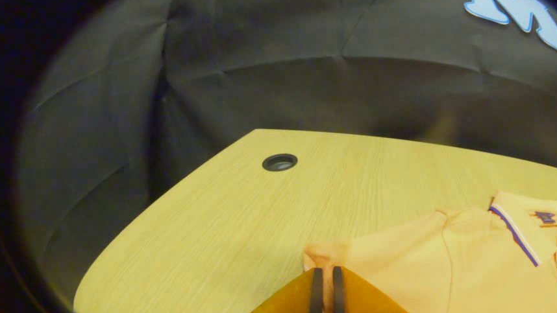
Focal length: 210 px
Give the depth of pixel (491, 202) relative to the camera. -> 15 cm.
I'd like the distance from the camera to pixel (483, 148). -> 29 cm.
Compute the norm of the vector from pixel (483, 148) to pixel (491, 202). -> 25 cm.
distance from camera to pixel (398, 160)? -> 27 cm.
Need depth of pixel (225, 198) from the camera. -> 26 cm.
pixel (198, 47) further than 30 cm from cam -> Yes.
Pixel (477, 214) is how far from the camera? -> 14 cm.
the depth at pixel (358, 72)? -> 39 cm.
